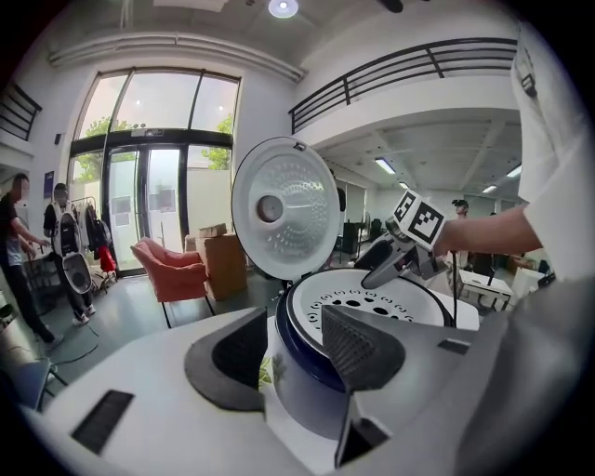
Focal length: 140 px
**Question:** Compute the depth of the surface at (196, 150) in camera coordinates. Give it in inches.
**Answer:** Roughly 84.5 in.

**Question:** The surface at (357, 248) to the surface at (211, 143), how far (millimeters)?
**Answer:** Roughly 4812 mm.

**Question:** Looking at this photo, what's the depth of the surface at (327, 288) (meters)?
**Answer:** Roughly 0.246 m.

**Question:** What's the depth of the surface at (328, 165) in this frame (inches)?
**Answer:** Roughly 149.8 in.

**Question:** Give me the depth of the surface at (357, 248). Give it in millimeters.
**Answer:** Roughly 4337 mm.

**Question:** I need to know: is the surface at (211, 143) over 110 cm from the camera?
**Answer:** Yes.

